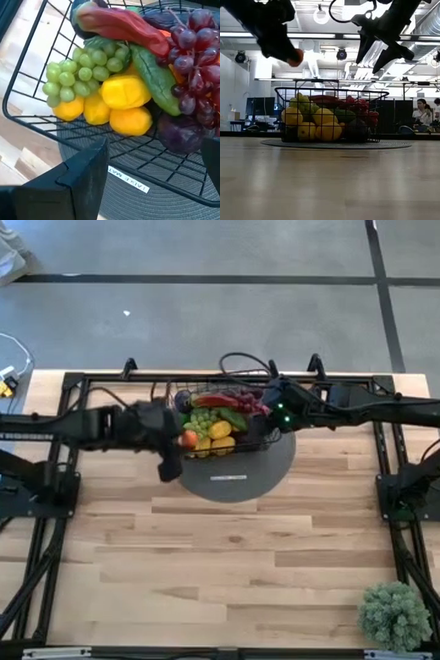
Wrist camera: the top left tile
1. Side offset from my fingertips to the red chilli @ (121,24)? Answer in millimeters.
29 millimeters left or so.
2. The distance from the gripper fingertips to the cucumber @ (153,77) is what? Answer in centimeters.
The fingertips are 13.5 centimeters from the cucumber @ (153,77).
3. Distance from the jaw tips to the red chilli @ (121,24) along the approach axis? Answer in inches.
Approx. 5.3 inches.
